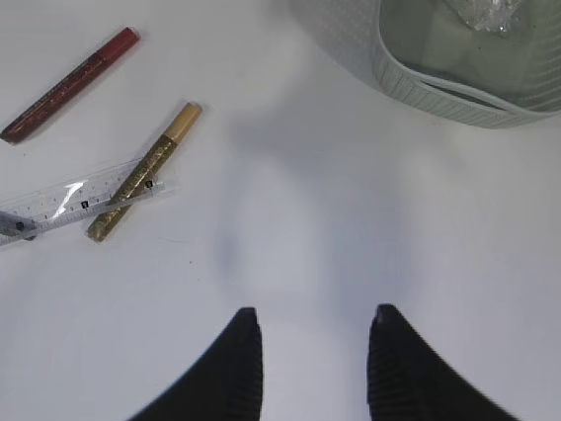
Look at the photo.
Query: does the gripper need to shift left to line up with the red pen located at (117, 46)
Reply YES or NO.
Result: YES
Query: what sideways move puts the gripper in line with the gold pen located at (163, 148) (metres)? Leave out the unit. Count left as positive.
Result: +0.112
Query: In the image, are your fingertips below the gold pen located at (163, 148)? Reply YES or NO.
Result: YES
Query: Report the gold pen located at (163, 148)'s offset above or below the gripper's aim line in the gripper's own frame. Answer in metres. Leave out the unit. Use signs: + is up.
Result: -0.034
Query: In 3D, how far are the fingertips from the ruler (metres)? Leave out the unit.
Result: 0.320
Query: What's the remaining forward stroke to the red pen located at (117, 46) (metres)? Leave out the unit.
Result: 0.312
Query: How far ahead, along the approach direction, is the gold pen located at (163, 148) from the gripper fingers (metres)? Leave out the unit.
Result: 0.272
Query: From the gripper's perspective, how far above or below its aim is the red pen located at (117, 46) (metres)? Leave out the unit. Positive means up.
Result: +0.037
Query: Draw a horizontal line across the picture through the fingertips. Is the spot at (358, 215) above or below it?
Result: above
